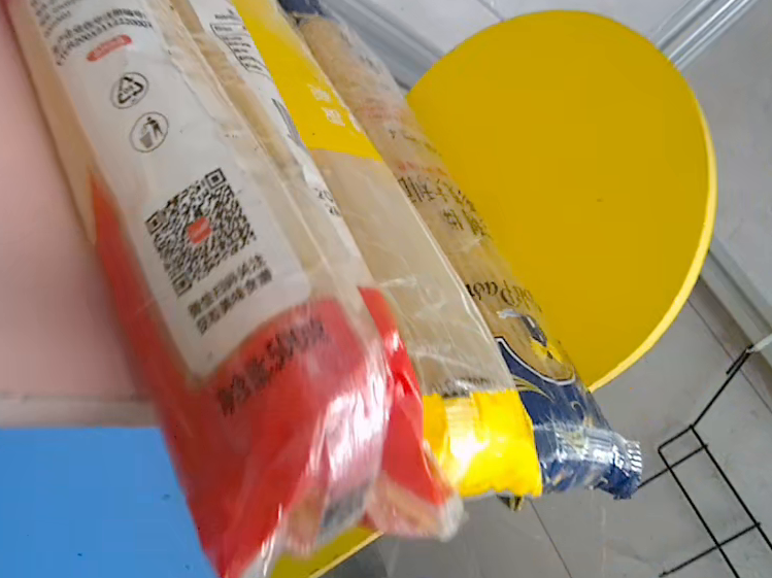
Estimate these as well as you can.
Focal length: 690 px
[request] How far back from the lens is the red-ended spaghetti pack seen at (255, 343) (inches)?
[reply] Roughly 5.7 in from the viewpoint.
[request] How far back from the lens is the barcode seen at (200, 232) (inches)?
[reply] Roughly 6.3 in from the viewpoint.
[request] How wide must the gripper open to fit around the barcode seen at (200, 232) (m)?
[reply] I'd estimate 0.022 m.
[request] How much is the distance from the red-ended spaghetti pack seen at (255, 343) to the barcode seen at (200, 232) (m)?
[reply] The distance is about 0.030 m.
